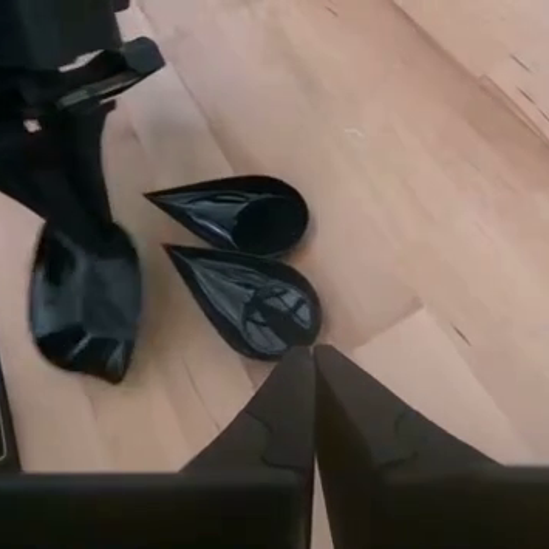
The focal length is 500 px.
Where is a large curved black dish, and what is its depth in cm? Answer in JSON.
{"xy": [255, 294], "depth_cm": 25.6}
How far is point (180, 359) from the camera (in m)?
0.274
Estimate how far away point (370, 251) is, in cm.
25.5
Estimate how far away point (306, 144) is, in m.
0.294
